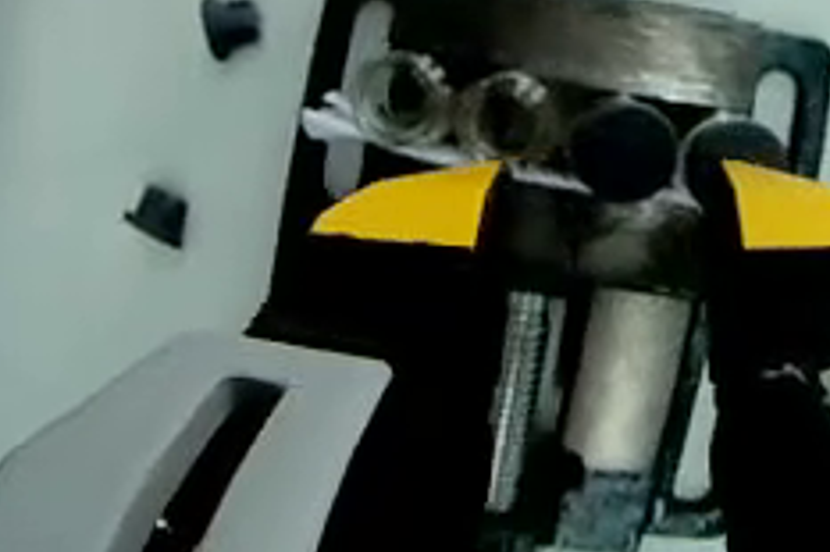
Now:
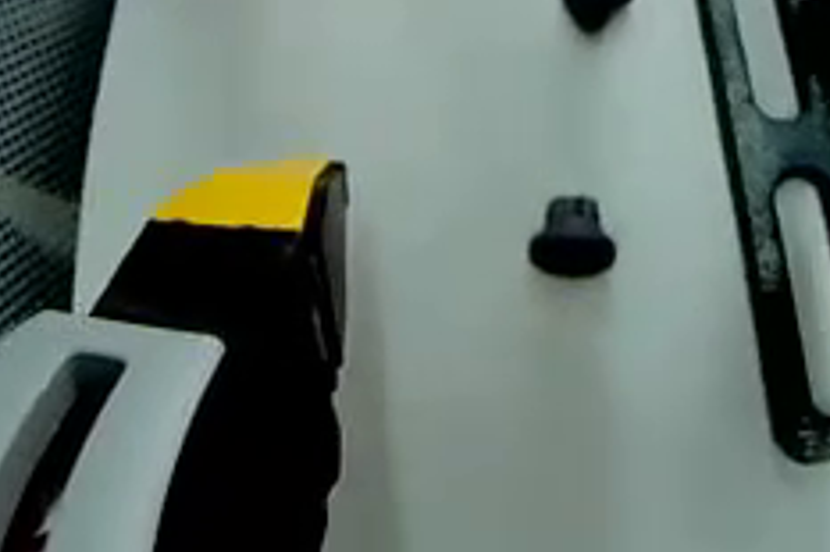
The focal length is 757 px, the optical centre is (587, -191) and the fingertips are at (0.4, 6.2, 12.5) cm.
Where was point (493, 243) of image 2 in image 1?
[108, 194]
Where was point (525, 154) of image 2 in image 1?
[145, 136]
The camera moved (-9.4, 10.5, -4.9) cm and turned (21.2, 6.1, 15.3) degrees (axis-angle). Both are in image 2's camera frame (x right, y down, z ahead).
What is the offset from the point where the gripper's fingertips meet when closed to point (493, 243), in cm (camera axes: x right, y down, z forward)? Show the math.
Same point in image 1: (108, 194)
Lens distortion: too large to triangulate
Depth by eye ≈ 15.3 cm
Right of the camera ≈ -2.2 cm
Down from the camera ≈ 10.0 cm
From the fingertips = (right, down, depth) - fingertips = (-2.2, 10.0, 15.3) - (0.4, 6.2, 12.5) = (-2.6, 3.8, 2.8) cm
Is that point where the fingertips would close? no
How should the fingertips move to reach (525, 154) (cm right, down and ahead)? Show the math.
Same point in image 1: (145, 136)
Lens distortion: too large to triangulate
Depth by eye ≈ 16.8 cm
Right of the camera ≈ -1.5 cm
Down from the camera ≈ 8.3 cm
From the fingertips = (right, down, depth) - fingertips = (-1.5, 8.3, 16.8) - (0.4, 6.2, 12.5) = (-1.9, 2.1, 4.3) cm
Is that point where the fingertips would close? no
